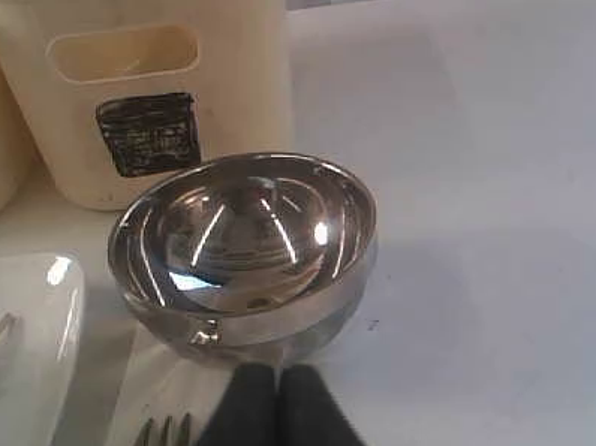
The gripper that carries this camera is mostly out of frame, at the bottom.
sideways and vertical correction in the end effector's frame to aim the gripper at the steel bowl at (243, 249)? left: 0.5 in and down: 2.8 in
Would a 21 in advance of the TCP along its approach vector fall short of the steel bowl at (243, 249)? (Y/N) N
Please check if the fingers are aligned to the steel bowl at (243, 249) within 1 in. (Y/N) N
